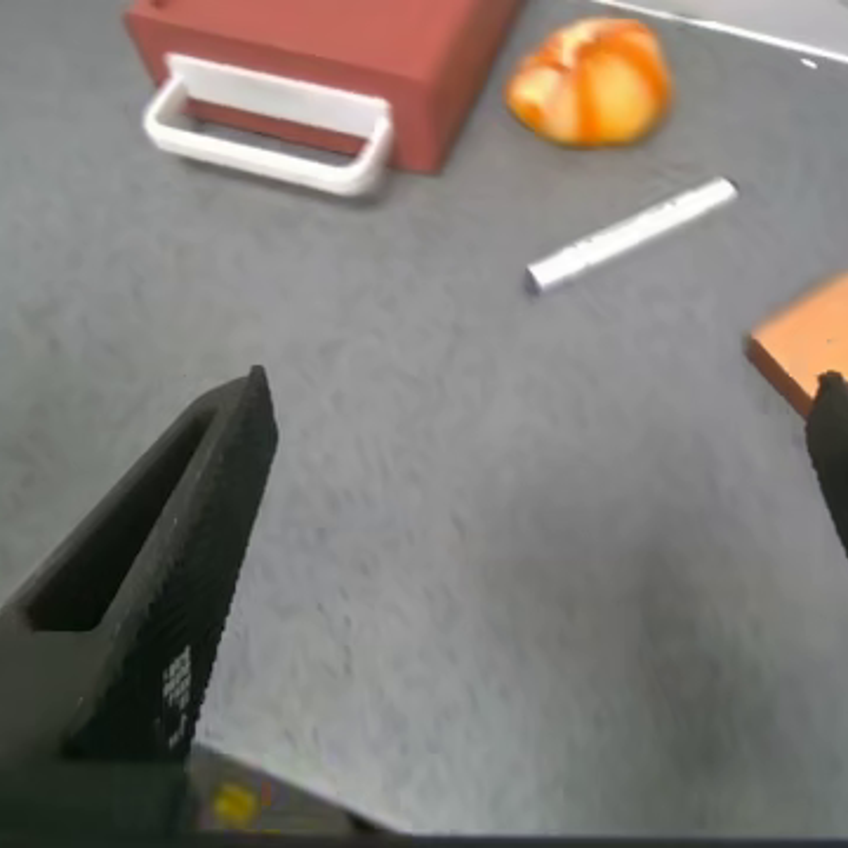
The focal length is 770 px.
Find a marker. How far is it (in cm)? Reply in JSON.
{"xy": [615, 239], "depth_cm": 45.1}
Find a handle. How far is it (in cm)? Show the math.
Location: (312, 104)
Opposite edges: (258, 174), (280, 77)
Size in pixels = sqrt((280 - 258)**2 + (174 - 77)**2) = 99 px
True size ~ 6.2 cm
Distance = focal length * true size / size in pixels = 770 * 6.2 / 99 = 48.2 cm
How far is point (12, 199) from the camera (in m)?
0.497
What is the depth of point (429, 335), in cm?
44.2
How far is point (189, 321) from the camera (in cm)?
45.1
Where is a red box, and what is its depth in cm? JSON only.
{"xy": [406, 50], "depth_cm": 43.2}
